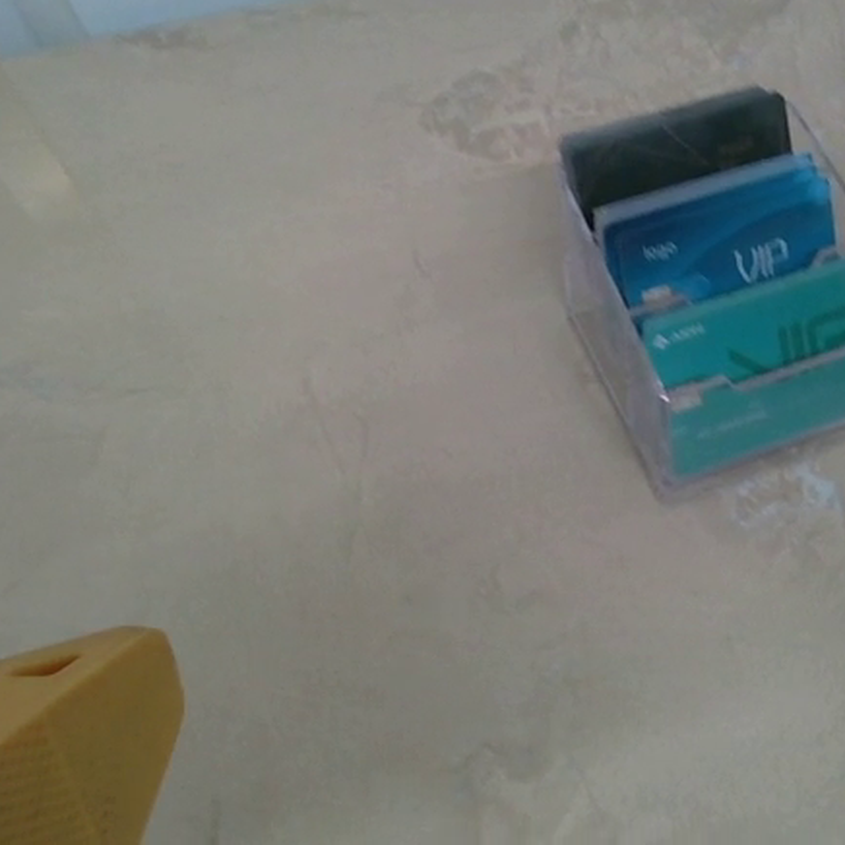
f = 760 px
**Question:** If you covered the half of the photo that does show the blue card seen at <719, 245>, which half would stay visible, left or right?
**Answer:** Left.

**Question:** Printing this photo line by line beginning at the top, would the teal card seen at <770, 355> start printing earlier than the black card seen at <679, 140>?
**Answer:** No.

